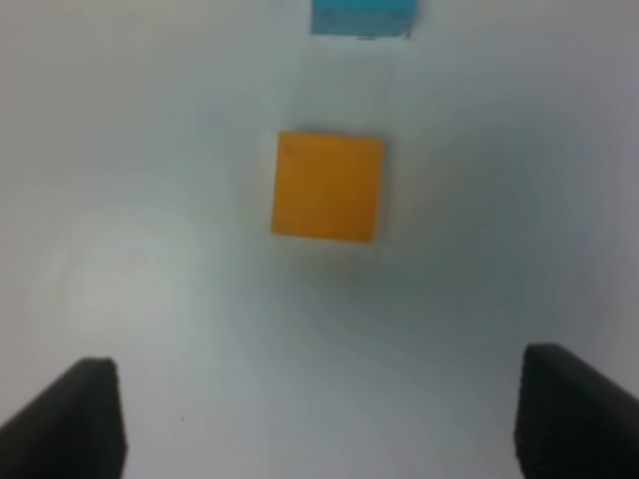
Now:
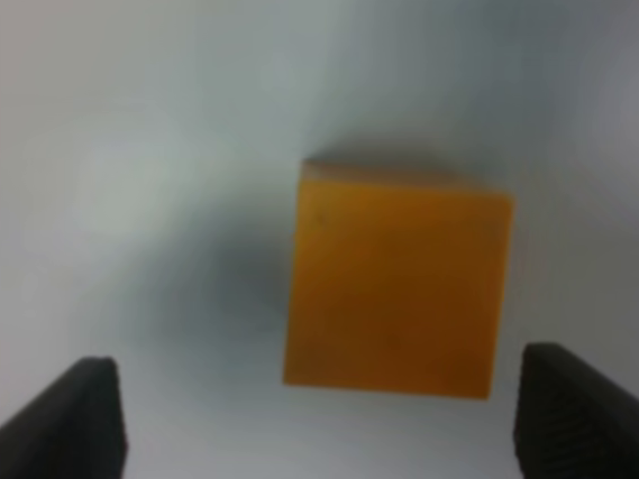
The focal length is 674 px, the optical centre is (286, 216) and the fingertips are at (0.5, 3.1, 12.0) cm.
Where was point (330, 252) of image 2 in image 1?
[294, 166]
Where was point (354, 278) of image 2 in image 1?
[306, 179]
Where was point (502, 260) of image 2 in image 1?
[379, 171]
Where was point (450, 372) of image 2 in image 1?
[353, 227]
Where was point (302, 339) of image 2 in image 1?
[281, 210]
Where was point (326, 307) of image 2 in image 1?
[293, 194]
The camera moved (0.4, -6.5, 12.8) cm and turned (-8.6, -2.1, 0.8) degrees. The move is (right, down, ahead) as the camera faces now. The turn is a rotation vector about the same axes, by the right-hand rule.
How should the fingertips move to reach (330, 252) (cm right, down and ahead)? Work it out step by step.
Same point in image 1: (294, 166)
Lens distortion: small
Corrected for the turn = (294, 166) rotated by (8.6, 2.1, -0.8) degrees = (318, 62)
Disparity in y = 62 - 252 = -190 px
Pixels from centre = 62 - 216 = -154 px
Depth = (focal length · move down - pixels from centre · move ahead) / disparity = (674 · (-6.5) - (-154) · 12.8) / (-190) = (-4381 - (-1971.2)) / (-190) = -2409.8 / (-190) = 12.7 cm
Right of the camera = (x - centre x) · depth / focal length = (330 - 286) · 12.7 / 674 = 0.8 cm
Down from the camera = (y - centre y) · depth / focal length = (252 - 216) · 12.7 / 674 = 0.7 cm
From the fingertips = (right, down, depth) - fingertips = (0.8, 0.7, 12.7) - (0.5, 3.1, 12.0) = (0.3, -2.4, 0.7) cm
Between the fingers? no
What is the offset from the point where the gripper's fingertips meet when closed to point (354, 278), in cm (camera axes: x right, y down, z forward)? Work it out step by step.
Same point in image 1: (306, 179)
Lens distortion: small
Corrected for the turn = (306, 179) rotated by (8.6, 2.1, -0.8) degrees = (330, 75)
Disparity in y = 75 - 278 = -203 px
Pixels from centre = 75 - 216 = -141 px
Depth = (focal length · move down - pixels from centre · move ahead) / disparity = (674 · (-6.5) - (-141) · 12.8) / (-203) = (-4381 - (-1804.8)) / (-203) = -2576.2 / (-203) = 12.7 cm
Right of the camera = (x - centre x) · depth / focal length = (354 - 286) · 12.7 / 674 = 1.3 cm
Down from the camera = (y - centre y) · depth / focal length = (278 - 216) · 12.7 / 674 = 1.2 cm
From the fingertips = (right, down, depth) - fingertips = (1.3, 1.2, 12.7) - (0.5, 3.1, 12.0) = (0.8, -1.9, 0.7) cm
Between the fingers? maybe
